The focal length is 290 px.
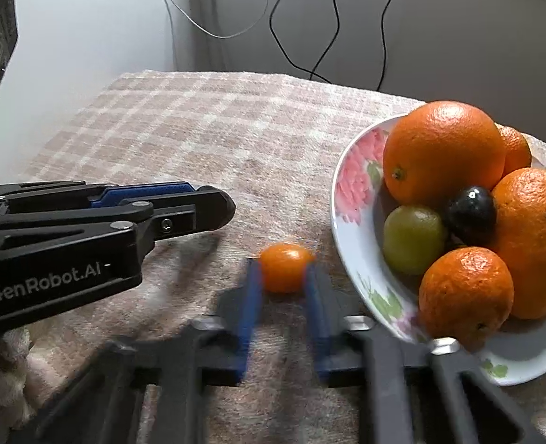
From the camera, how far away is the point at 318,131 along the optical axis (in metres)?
0.217

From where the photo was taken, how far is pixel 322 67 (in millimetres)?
489

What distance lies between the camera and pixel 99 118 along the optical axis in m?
0.262

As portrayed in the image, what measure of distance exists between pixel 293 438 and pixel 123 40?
496 mm

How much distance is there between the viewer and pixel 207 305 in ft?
0.461

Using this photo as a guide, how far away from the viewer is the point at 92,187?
0.126 metres

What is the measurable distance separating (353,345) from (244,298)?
40 millimetres

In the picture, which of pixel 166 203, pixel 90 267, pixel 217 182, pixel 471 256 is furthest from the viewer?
pixel 217 182

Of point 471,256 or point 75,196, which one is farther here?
point 75,196

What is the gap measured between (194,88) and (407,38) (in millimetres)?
391

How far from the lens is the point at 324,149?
0.205 meters

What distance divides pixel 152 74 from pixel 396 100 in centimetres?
29.4

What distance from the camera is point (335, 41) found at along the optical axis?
1.440 feet

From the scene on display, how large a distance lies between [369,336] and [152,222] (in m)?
0.083

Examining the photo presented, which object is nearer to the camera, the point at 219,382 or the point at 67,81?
the point at 219,382

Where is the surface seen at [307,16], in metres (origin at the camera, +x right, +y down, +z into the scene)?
(0.060, -0.361, 0.412)

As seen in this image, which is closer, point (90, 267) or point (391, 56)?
point (90, 267)

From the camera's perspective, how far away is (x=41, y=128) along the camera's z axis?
0.840 feet

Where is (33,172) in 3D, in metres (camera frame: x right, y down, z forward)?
(-0.247, -0.043, 0.217)

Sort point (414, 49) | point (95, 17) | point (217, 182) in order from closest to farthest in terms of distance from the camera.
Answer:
point (217, 182), point (95, 17), point (414, 49)

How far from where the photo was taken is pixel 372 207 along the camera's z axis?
14.5 cm

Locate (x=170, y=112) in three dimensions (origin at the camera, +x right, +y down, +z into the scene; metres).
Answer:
(-0.100, -0.103, 0.250)
